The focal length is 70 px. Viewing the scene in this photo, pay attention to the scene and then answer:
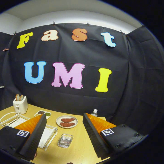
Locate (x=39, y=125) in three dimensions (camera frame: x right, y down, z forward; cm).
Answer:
(-5.8, 7.3, 7.9)

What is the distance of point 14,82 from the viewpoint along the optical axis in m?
0.754

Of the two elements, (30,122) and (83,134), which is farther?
(83,134)

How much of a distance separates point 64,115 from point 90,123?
66.0 cm

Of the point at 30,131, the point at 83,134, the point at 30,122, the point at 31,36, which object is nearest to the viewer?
the point at 30,131

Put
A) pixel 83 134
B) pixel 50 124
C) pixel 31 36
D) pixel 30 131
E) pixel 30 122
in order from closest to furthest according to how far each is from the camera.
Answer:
pixel 30 131, pixel 30 122, pixel 83 134, pixel 50 124, pixel 31 36

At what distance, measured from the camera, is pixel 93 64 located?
0.818 m

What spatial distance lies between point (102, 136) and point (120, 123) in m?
1.031

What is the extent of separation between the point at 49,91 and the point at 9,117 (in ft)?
1.931

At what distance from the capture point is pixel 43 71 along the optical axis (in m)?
0.775

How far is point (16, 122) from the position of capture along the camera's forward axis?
0.351 metres

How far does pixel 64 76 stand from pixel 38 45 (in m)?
0.586

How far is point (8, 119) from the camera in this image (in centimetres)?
29.5

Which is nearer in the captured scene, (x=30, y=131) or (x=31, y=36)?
(x=30, y=131)

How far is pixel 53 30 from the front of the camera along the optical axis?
0.722m

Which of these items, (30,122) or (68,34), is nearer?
(30,122)

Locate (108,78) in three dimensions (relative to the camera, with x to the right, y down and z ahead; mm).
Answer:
(318, -55, 851)

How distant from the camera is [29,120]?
81 mm

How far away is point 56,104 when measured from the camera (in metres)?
0.825

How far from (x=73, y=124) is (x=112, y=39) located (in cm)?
122.7

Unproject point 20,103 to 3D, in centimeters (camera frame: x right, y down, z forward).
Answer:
(-55.9, 23.4, 49.0)

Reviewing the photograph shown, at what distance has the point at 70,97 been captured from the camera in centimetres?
83.0

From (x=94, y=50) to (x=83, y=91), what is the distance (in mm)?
562
